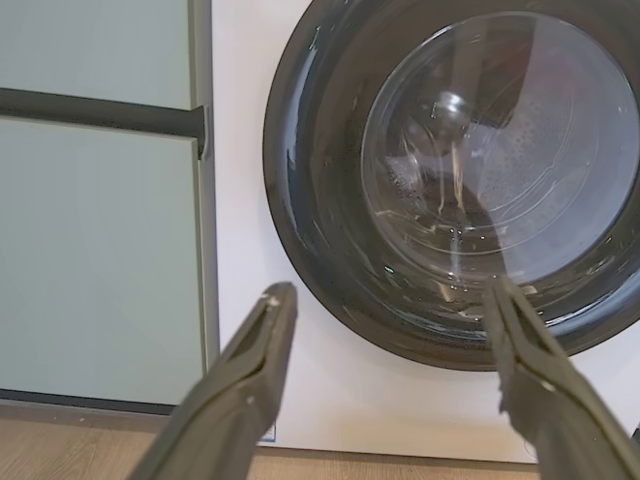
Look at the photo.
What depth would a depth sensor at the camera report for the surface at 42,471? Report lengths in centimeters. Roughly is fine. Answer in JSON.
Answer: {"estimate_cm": 70}
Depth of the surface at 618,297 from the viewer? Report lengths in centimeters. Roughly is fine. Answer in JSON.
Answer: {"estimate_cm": 49}
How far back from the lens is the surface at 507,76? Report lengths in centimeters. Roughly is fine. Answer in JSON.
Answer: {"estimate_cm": 45}
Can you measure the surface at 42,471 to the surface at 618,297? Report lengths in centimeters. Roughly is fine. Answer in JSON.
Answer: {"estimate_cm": 78}
